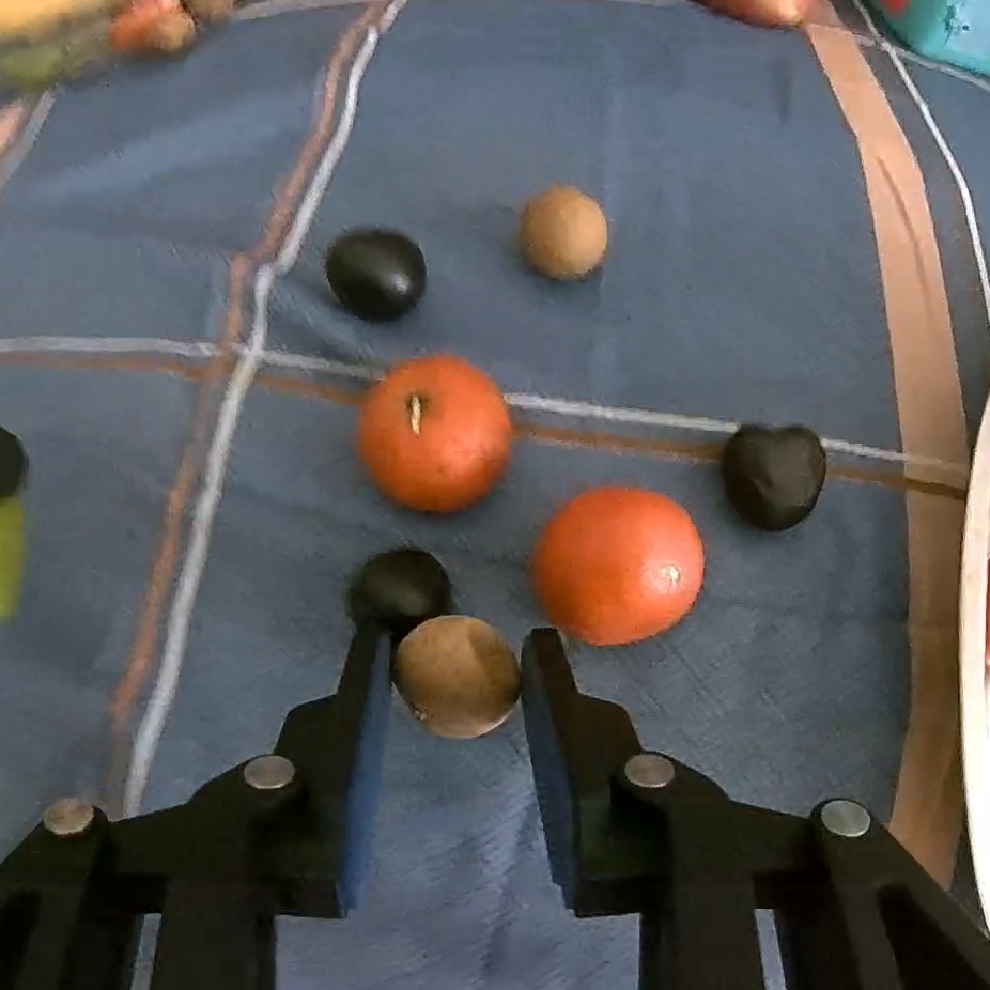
Which one is more in the foreground, the dark fruit located at (401, 588) or the small brown fruit located at (458, 677)?
(a) the dark fruit
(b) the small brown fruit
(b) the small brown fruit
What's the actual width across the small brown fruit located at (458, 677)?
(a) 0.038 meters
(b) 0.025 meters
(b) 0.025 meters
